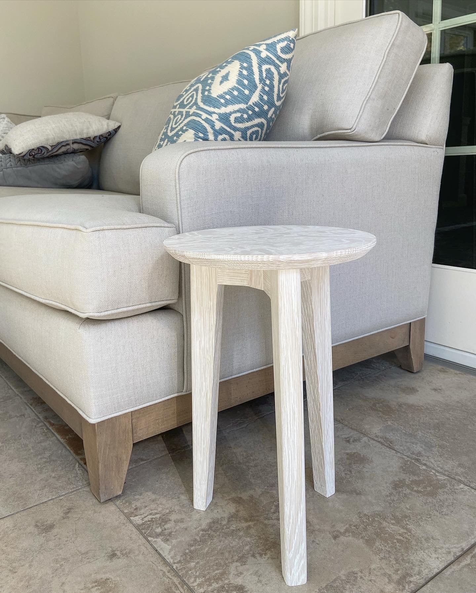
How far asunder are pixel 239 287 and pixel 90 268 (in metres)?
0.29

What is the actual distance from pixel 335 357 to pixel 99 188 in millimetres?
1311

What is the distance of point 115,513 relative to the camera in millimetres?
900

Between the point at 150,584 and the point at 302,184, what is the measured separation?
749 millimetres

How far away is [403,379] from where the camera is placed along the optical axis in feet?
4.65

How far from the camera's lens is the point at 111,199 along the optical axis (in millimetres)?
1235

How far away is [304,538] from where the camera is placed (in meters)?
0.74

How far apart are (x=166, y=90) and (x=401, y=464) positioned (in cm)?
146

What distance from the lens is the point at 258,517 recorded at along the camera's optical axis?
88 cm

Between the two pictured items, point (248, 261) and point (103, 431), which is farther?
point (103, 431)

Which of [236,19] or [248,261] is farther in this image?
[236,19]

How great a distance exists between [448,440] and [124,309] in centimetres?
73

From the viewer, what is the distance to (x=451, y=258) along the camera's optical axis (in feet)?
4.93

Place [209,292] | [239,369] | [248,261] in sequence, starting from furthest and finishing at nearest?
[239,369]
[209,292]
[248,261]

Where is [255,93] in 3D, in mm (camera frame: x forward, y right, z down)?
(1146, 38, -444)

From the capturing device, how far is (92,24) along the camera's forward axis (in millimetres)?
3064

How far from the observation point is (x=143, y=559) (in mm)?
791

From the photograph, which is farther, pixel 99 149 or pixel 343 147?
pixel 99 149

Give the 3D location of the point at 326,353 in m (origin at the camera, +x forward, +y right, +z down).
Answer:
(0.87, 0.15, 0.09)

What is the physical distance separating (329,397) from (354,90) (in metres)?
0.72

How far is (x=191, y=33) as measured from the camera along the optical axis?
2355mm

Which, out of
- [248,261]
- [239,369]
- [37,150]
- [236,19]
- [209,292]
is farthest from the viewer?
[236,19]

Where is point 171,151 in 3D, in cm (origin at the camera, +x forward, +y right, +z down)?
(93, -12, -26)
